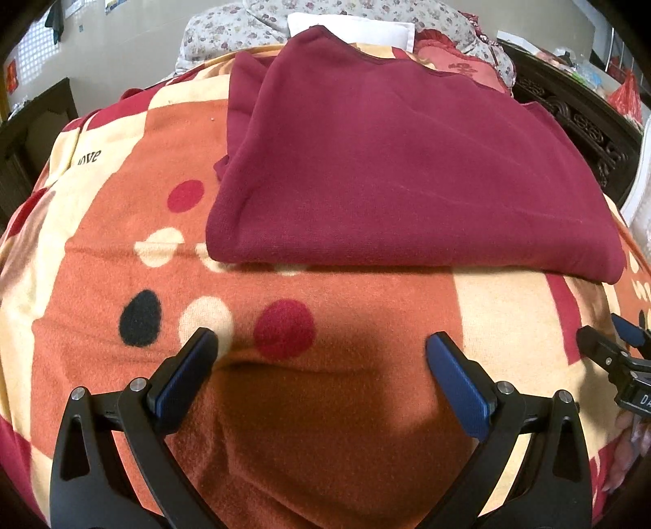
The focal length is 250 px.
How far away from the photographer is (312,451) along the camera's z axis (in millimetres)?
88

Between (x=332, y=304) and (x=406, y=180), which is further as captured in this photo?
(x=406, y=180)

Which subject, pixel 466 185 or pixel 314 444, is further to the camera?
pixel 466 185

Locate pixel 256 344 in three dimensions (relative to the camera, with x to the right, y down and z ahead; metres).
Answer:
(-0.030, 0.036, 0.108)

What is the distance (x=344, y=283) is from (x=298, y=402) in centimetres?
6.2

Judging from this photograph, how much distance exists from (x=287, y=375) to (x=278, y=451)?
0.120 ft

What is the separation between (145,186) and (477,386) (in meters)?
0.24

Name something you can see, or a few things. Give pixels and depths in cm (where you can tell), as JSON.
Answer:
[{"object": "orange patterned blanket", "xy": [325, 427], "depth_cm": 9.4}, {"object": "white pillow", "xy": [349, 24]}, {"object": "dark red garment", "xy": [407, 162], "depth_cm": 15.2}]

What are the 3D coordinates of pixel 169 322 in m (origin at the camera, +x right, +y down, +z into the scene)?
(-0.077, 0.028, 0.106)

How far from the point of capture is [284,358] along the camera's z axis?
0.11 m

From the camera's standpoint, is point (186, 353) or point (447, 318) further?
point (447, 318)

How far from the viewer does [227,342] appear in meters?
0.11

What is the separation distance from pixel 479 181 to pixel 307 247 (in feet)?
0.44

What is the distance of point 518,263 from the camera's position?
126 millimetres

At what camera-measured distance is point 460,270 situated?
12.6 cm

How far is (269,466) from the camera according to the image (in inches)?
3.27

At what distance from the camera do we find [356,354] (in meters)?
0.11

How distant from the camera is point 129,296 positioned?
4.37 inches
